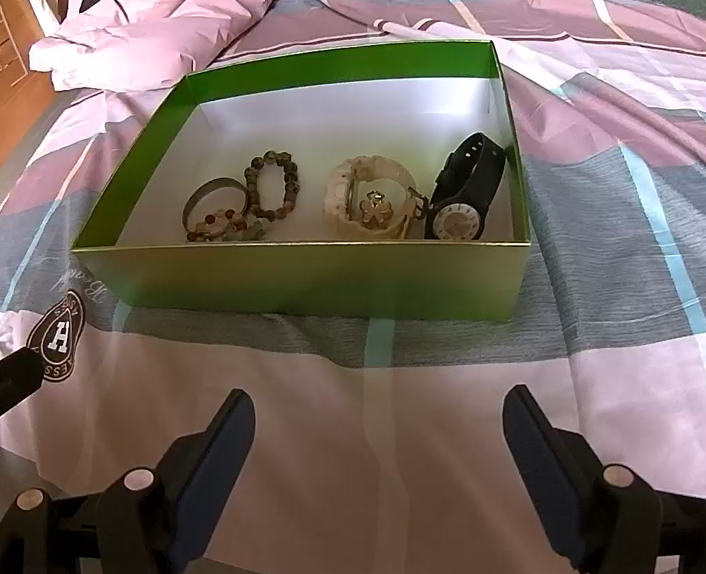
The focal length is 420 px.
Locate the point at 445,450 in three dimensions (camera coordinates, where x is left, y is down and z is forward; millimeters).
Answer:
(-46, 83, 197)

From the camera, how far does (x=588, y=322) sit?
8.48 inches

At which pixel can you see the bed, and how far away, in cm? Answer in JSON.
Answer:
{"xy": [695, 223], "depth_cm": 22.1}

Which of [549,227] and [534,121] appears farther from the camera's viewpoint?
[534,121]

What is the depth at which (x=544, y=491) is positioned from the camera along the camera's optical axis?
0.077 meters

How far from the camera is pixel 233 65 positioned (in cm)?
32.2

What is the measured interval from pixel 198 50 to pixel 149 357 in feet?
1.376

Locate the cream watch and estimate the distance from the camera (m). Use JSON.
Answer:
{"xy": [367, 203], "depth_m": 0.254}

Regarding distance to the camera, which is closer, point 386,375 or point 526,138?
point 386,375

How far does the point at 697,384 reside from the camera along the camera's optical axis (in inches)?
7.00

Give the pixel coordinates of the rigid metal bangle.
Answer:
(210,199)

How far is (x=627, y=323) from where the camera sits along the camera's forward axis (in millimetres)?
209

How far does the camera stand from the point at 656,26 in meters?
0.394

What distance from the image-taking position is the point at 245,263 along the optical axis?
0.700 feet

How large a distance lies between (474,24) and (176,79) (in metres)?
0.392

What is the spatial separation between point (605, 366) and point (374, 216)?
0.533 feet

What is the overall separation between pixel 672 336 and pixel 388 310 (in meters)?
0.175

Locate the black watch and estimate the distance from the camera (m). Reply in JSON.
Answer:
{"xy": [466, 193], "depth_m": 0.230}

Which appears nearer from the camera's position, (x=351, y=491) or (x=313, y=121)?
(x=351, y=491)

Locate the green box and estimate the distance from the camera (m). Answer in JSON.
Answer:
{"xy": [319, 278], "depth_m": 0.215}

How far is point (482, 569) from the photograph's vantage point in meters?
0.160

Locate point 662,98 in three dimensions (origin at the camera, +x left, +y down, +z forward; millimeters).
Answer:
(-315, -195, 313)
